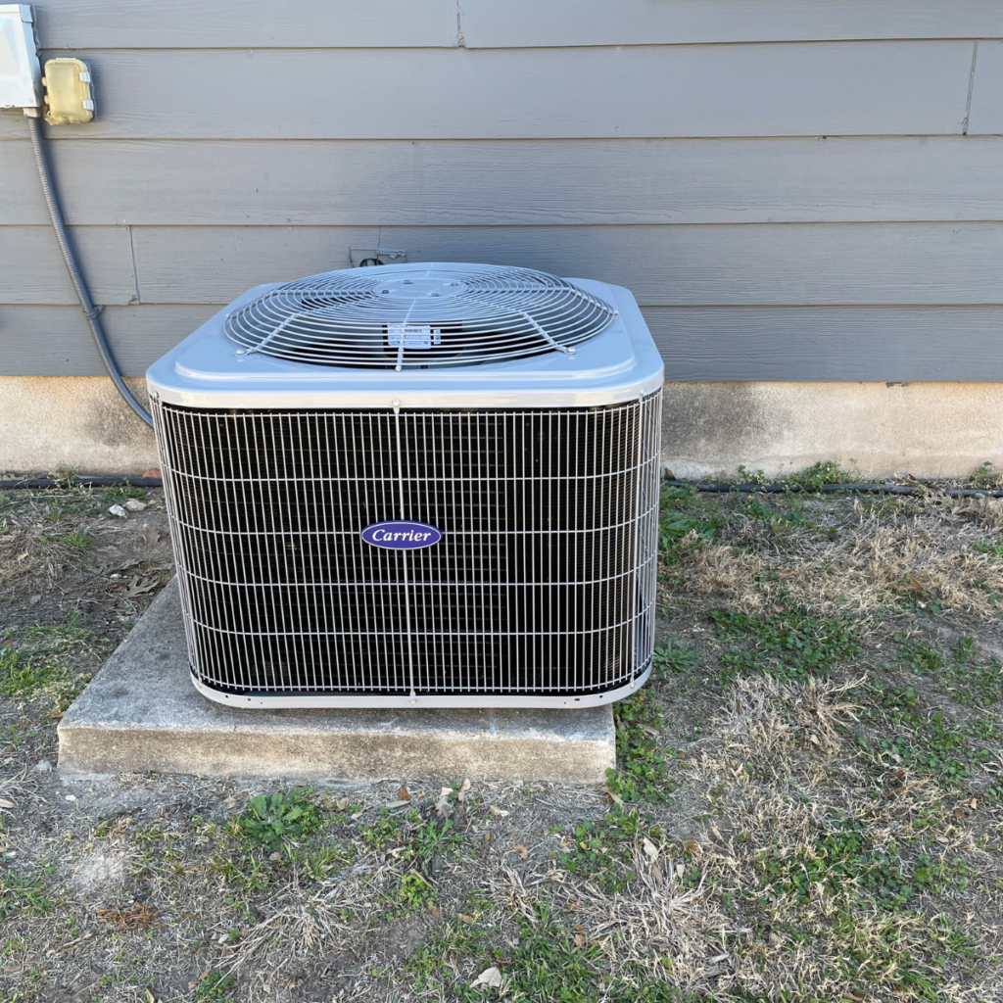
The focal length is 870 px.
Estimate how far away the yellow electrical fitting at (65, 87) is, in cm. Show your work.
Edge pixels: (68, 58), (68, 124)
Real size: about 24.0 cm
Apparent size = 124 - 58 = 66 px
Distance from the camera = focal length * real size / apparent size = 870 * 24.0 / 66 = 316.4 cm
